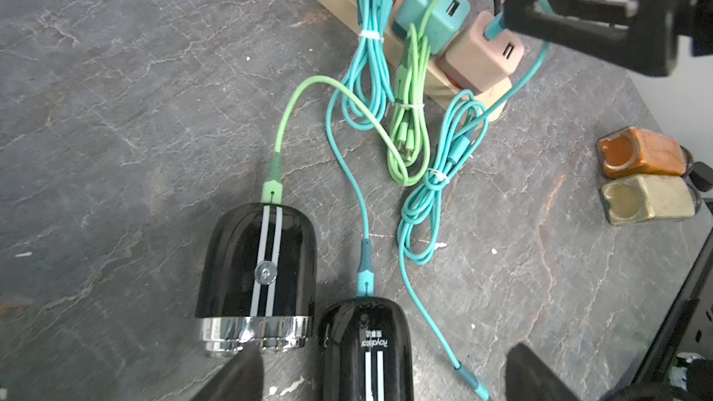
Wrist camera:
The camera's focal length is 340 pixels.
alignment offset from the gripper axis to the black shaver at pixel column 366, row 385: left: 1.0 centimetres, then down: 8.1 centimetres
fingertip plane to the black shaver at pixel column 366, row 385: 4.1 centimetres
